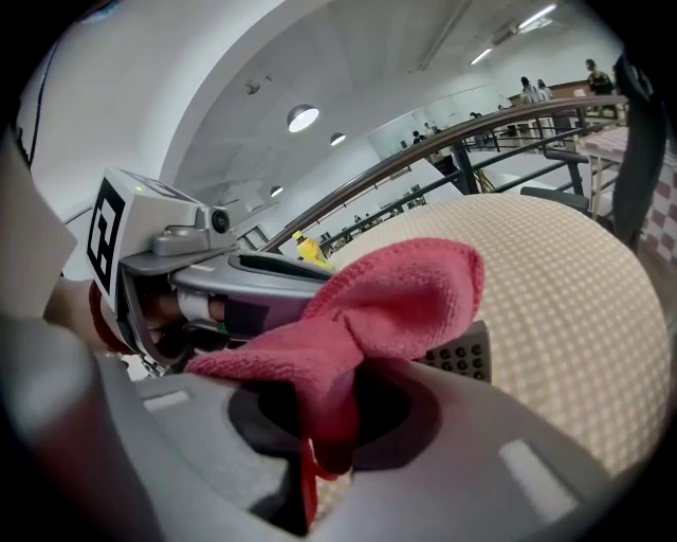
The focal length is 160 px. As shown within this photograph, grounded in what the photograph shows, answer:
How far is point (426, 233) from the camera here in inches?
18.53

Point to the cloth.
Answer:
(394,301)

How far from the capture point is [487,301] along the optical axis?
204 mm

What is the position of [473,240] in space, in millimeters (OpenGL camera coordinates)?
(322, 68, -318)

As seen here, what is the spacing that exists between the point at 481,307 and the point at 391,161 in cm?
86.0

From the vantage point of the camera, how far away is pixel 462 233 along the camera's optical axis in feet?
1.189

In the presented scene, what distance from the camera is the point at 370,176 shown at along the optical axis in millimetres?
823

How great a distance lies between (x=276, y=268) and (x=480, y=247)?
1.338ft

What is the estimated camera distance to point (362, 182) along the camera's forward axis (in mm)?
848

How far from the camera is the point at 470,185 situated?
698 millimetres

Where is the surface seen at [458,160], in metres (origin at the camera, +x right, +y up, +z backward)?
(0.655, 0.601, -0.660)

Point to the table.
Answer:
(560, 285)

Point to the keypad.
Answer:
(462, 356)

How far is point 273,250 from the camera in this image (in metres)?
1.306

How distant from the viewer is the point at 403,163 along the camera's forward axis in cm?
74.3

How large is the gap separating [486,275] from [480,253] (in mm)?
71
